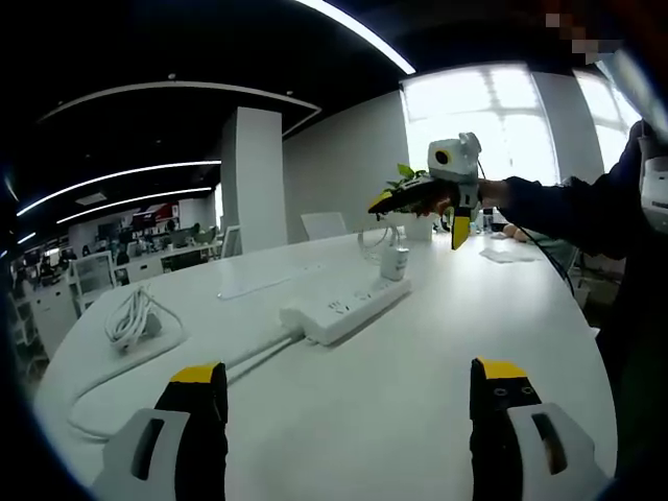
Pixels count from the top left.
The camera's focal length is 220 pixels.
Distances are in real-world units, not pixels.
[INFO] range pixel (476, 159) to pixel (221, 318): 470 mm.
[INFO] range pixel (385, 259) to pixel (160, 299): 517 mm.
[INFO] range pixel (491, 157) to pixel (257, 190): 2717 mm.
